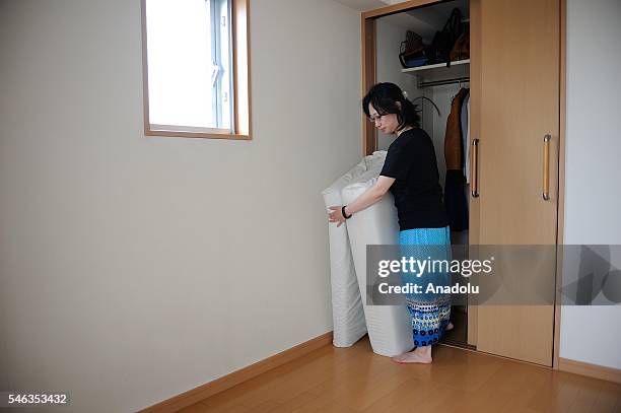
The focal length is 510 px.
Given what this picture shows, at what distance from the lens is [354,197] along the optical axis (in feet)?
9.42

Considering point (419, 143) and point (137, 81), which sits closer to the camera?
point (137, 81)

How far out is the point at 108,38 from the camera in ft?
6.71

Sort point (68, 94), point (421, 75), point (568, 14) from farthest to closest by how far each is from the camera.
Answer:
point (421, 75)
point (568, 14)
point (68, 94)

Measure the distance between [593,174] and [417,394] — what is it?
1.42 meters

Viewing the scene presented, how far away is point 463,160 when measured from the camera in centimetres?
346

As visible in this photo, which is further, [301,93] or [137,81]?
[301,93]

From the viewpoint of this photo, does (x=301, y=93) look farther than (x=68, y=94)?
Yes

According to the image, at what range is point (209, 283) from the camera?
8.18ft

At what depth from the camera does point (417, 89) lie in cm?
407

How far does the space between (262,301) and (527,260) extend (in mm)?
1480

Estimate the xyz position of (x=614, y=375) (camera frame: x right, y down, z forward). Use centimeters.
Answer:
(153, 85, 255)

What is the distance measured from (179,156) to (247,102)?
20.4 inches

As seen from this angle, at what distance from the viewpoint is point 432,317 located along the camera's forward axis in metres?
2.82

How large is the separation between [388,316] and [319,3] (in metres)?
1.92

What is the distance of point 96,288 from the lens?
205cm

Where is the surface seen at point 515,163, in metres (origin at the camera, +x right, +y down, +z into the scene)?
(1.14, -0.24, 2.80)

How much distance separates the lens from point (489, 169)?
2898 mm

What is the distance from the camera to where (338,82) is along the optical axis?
3.28 m

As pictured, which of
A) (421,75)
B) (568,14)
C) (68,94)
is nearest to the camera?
(68,94)

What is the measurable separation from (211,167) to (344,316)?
4.20 ft

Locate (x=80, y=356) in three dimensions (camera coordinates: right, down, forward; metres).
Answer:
(-0.91, 0.60, 2.01)

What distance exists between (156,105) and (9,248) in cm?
93
